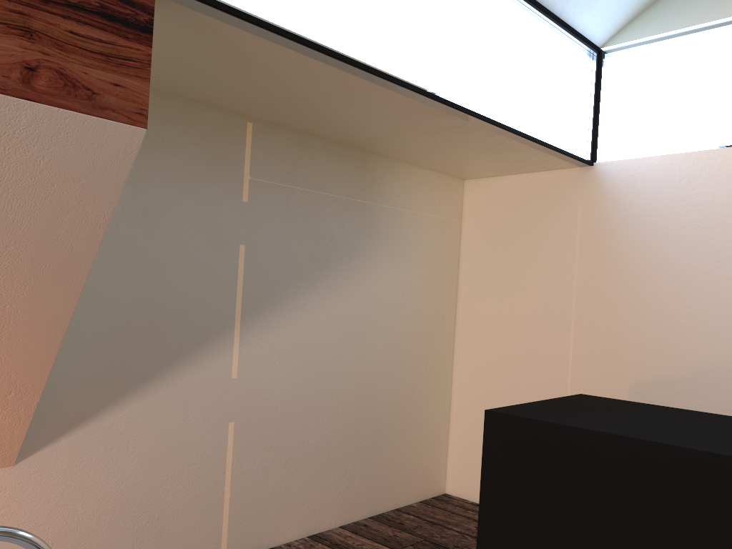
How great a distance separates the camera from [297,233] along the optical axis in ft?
9.58

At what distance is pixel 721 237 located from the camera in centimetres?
285

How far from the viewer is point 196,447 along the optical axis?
103 inches

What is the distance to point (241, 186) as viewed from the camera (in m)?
2.69

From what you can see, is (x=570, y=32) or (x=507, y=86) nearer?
(x=507, y=86)

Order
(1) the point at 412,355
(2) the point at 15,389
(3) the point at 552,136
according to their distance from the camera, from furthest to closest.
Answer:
(1) the point at 412,355 → (3) the point at 552,136 → (2) the point at 15,389

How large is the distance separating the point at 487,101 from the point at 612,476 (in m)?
1.57

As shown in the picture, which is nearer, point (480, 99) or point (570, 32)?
point (480, 99)

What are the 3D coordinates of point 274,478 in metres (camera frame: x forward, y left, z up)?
(2.91, 0.42, -0.82)

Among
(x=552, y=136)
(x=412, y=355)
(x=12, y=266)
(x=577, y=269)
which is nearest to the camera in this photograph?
(x=12, y=266)

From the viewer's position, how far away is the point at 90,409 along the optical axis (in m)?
2.28

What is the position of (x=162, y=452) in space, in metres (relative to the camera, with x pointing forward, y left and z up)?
(2.49, 0.80, -0.60)

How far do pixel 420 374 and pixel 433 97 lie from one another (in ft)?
5.71

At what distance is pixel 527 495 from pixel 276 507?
1.23 meters

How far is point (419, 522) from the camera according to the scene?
336 cm

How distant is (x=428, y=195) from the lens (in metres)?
3.60

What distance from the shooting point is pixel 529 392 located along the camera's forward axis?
3.49 metres

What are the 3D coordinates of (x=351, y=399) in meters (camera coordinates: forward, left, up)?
(3.23, 0.07, -0.51)

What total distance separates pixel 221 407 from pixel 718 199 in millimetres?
2392

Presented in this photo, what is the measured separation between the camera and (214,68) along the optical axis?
215cm

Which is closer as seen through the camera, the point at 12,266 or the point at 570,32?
the point at 12,266

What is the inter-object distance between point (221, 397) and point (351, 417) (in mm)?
802

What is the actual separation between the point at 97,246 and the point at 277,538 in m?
1.81
